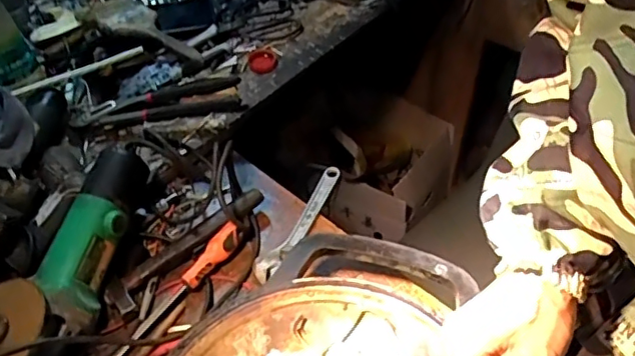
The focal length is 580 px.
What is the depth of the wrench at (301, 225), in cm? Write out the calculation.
Opposite edges: (339, 170), (258, 279)
Physical size across the view ≈ 16.5 cm
Apparent size = √((339 − 258)² + (279 − 170)²) = 136 px
Depth = focal length × physical size / apparent size = 580 × 16.5 / 136 = 70.4 cm
